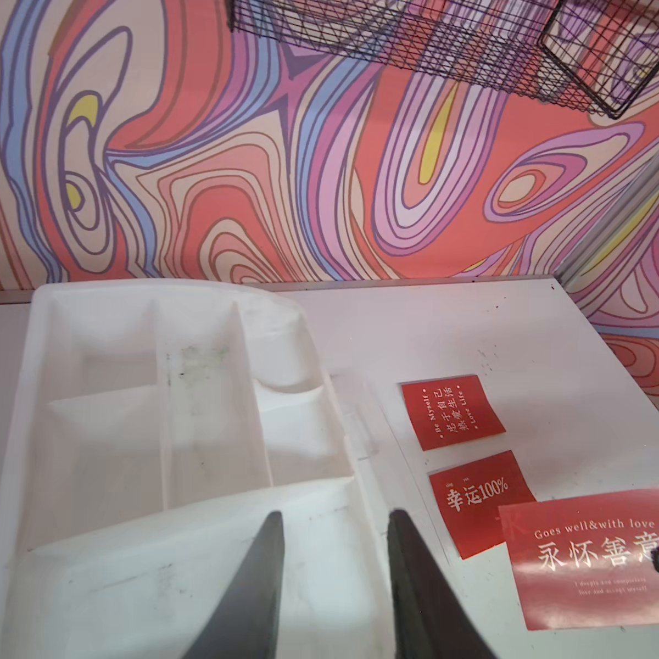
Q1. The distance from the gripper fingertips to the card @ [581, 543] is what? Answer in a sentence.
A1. Distance is 33.1 centimetres.

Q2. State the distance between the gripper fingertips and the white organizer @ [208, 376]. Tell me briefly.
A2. approx 18.5 centimetres

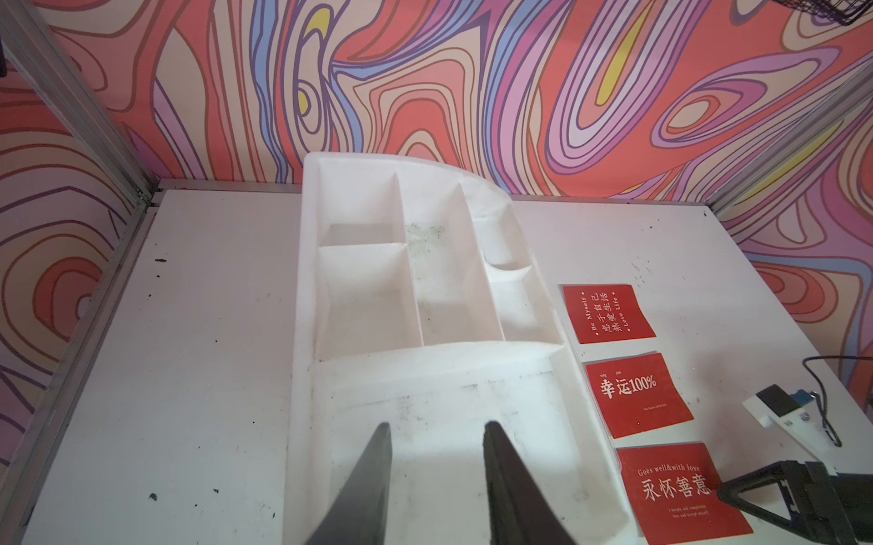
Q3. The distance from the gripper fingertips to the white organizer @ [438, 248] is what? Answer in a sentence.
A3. Distance is 16.8 centimetres.

